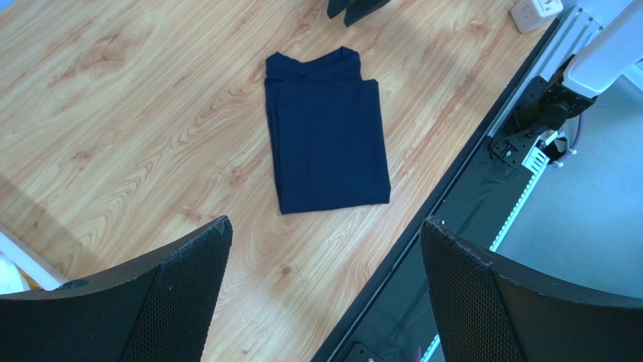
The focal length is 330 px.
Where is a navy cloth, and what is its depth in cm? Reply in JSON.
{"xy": [322, 103], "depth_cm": 55.8}
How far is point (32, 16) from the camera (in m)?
0.500
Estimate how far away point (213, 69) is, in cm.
53.8
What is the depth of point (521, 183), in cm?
60.6
